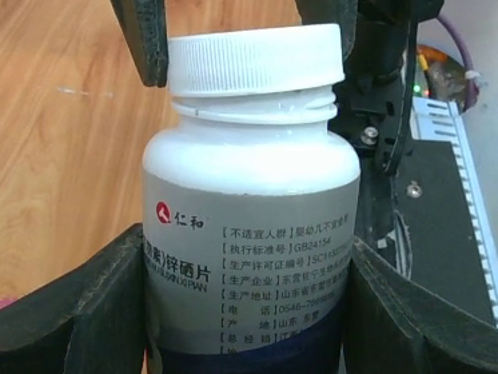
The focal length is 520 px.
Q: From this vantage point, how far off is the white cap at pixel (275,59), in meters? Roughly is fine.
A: From where the picture was taken, the white cap at pixel (275,59) is about 0.10 m away.
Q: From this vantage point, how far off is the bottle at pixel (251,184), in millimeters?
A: The camera is separated from the bottle at pixel (251,184) by 100 mm.
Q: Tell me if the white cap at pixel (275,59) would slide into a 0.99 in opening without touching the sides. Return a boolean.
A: true
